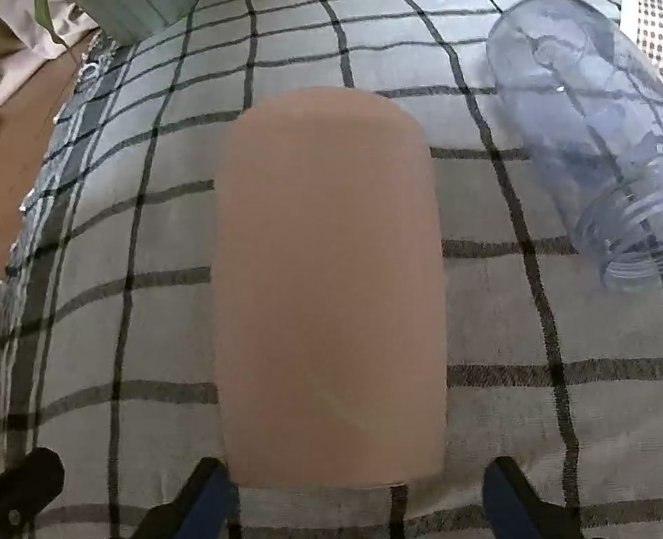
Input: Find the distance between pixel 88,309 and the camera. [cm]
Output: Approximately 19.2 centimeters.
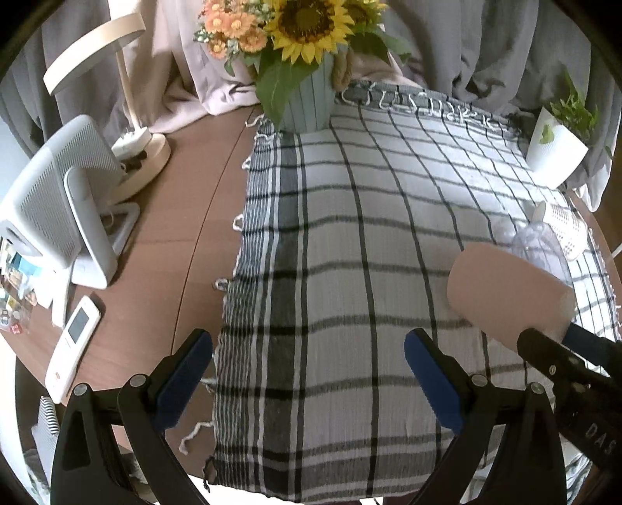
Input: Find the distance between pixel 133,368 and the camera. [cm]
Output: Approximately 17.9 centimeters.
